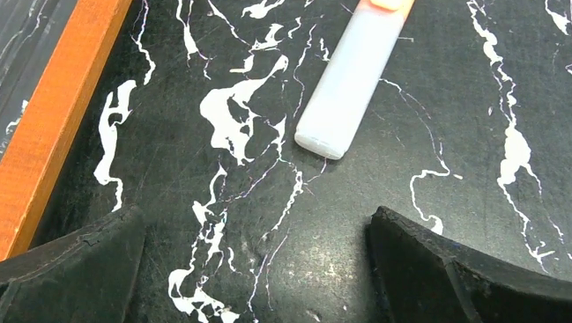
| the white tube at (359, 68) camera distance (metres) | 0.170 |
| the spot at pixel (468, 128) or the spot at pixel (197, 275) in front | spot at pixel (197, 275) |
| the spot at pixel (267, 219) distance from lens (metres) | 0.156 |
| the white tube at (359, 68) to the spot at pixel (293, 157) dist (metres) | 0.048 |
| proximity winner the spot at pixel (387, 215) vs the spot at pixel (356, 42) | spot at pixel (387, 215) |
